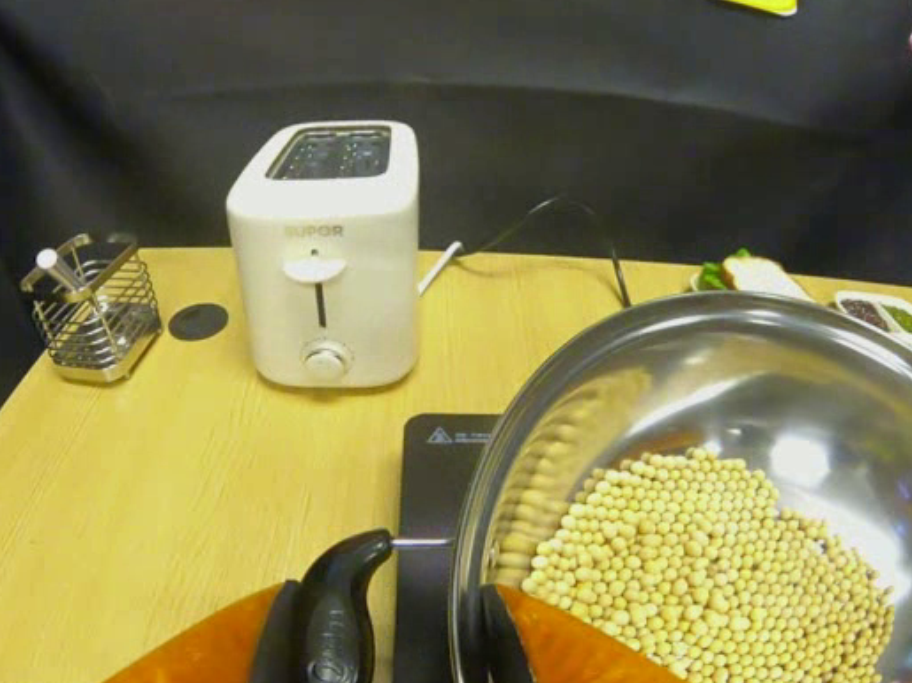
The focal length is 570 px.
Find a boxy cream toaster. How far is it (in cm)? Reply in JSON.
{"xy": [321, 206], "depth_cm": 32.6}
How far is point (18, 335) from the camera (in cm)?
64.9
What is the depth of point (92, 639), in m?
0.233
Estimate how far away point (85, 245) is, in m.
0.416
